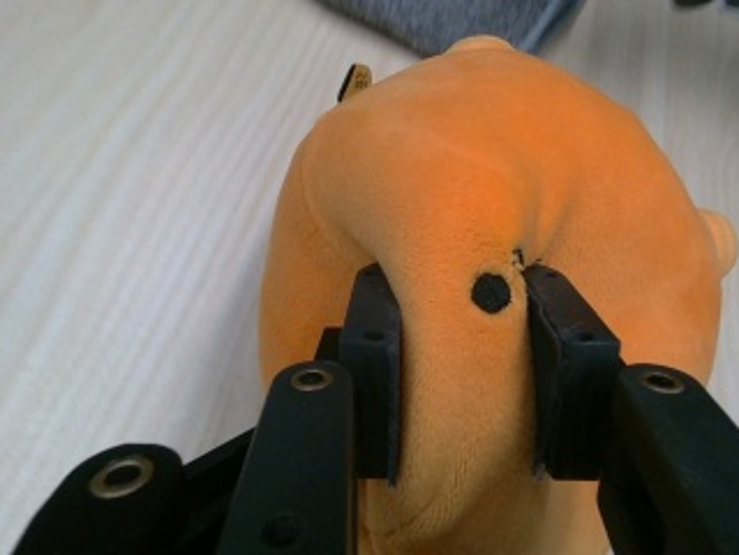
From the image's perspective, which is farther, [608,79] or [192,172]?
[608,79]

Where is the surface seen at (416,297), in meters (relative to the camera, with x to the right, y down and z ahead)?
(0.008, 0.003, 0.085)

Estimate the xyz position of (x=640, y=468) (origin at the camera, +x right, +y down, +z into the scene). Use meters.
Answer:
(0.033, 0.023, 0.058)

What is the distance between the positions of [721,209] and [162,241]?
0.27 m

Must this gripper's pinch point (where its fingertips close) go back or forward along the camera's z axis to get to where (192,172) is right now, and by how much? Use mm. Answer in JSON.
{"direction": "forward", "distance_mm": 114}

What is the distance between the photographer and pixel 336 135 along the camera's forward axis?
0.11 meters

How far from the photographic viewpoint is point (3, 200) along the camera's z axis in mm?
211

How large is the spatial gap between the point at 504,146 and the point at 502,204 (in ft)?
0.04

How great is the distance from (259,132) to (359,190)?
159 mm

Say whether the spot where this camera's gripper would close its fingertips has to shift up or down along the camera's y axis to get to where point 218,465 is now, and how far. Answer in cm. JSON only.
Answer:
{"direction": "down", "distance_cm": 1.8}

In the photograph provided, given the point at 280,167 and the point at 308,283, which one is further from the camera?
the point at 280,167

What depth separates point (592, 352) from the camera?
0.07 m

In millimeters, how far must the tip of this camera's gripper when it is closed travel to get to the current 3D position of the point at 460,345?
29

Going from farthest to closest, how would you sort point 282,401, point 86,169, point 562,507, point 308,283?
point 86,169, point 308,283, point 562,507, point 282,401

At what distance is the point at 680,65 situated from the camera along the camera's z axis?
0.30 meters

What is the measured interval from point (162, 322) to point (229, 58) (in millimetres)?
141

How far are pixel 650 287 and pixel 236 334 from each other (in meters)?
0.14

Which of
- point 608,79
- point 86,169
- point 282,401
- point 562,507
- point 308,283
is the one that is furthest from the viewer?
point 608,79

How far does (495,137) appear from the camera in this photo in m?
0.09

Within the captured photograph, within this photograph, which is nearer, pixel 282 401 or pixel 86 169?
pixel 282 401

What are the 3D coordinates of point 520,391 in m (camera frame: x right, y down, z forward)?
(0.026, 0.020, 0.084)

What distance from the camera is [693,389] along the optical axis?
64mm

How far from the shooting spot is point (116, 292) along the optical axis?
7.80 inches

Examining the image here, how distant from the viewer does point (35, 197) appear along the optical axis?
0.21m

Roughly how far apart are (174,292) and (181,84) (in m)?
0.11

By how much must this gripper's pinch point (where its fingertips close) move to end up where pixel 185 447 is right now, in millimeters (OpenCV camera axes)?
(-82, 52, 65)

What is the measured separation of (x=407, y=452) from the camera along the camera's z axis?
8.1 centimetres
